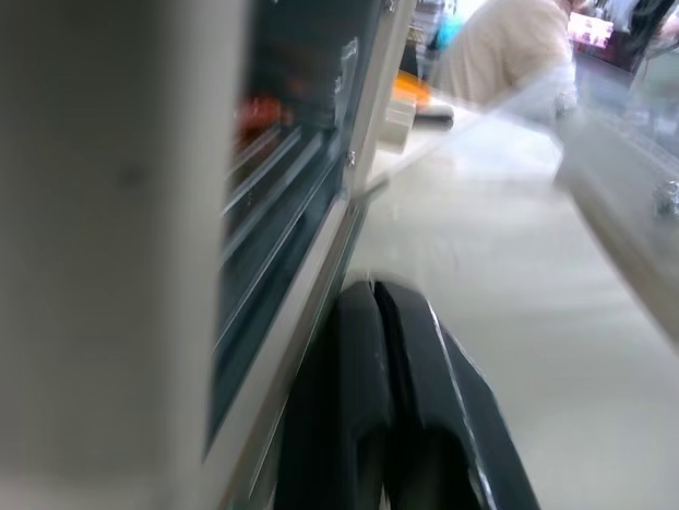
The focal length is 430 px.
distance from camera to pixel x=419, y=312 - 7.3 centimeters
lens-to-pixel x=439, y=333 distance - 7.1 centimeters
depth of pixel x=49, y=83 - 4.6 centimeters
